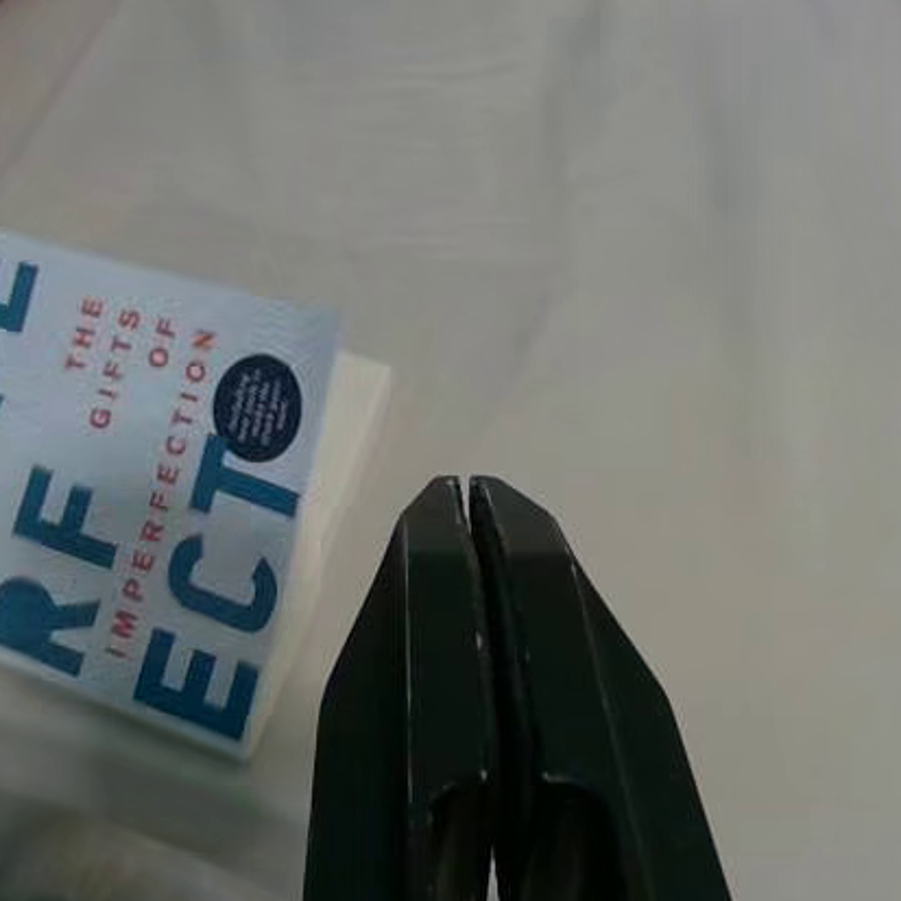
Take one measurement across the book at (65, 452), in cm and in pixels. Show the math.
Physical span ≈ 14.5 cm
Opposite edges: (13, 666), (113, 262)
Span in the image = √((113 - 13)² + (666 - 262)²) = 416 px
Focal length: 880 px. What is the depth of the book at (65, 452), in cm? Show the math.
Distance = focal length × physical span / span in the image = 880 × 14.5 / 416 = 30.7 cm
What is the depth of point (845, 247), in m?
0.375
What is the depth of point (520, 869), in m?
0.069
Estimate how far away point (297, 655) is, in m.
0.294
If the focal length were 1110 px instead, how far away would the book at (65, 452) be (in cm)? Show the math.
Distance = focal length × physical span / span in the image = 1110 × 14.5 / 416 = 38.7 cm
